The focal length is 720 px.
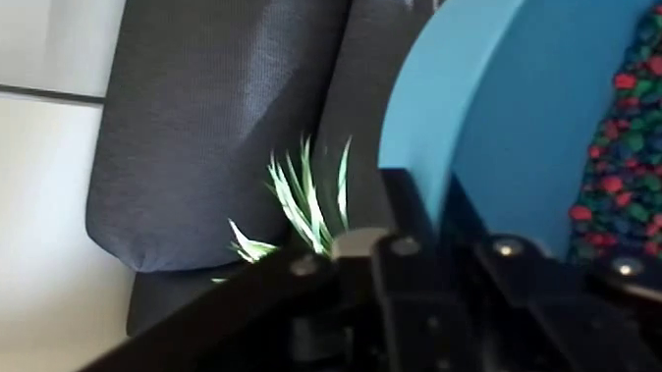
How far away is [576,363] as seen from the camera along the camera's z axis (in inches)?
3.69

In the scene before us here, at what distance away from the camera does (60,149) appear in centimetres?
144.5

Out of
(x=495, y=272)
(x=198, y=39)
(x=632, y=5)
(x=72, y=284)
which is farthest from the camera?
(x=72, y=284)

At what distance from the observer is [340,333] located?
0.124m

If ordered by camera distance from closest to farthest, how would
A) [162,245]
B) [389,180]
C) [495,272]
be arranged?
[495,272]
[389,180]
[162,245]

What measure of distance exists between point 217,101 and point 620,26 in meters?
1.158

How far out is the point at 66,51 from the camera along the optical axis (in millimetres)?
1385

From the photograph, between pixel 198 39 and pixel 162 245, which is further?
pixel 162 245

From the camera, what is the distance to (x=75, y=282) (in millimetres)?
1589

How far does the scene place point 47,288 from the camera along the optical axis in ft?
5.077

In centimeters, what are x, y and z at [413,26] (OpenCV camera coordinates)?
(14.6, -28.6, 129.1)

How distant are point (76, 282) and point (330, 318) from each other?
1586 mm

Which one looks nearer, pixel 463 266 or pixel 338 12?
pixel 463 266

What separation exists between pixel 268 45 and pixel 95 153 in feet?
1.437

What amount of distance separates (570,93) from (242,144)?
46.22 inches

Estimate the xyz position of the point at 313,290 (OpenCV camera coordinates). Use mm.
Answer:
(-3, 16, 116)

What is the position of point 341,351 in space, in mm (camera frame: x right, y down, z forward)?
(2, 28, 126)

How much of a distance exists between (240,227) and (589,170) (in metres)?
1.230

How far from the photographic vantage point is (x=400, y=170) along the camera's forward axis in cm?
16.6

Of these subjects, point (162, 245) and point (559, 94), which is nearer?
point (559, 94)

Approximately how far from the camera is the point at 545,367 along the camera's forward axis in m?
0.101

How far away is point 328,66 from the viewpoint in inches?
56.37

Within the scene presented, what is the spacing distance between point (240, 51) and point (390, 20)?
0.937ft
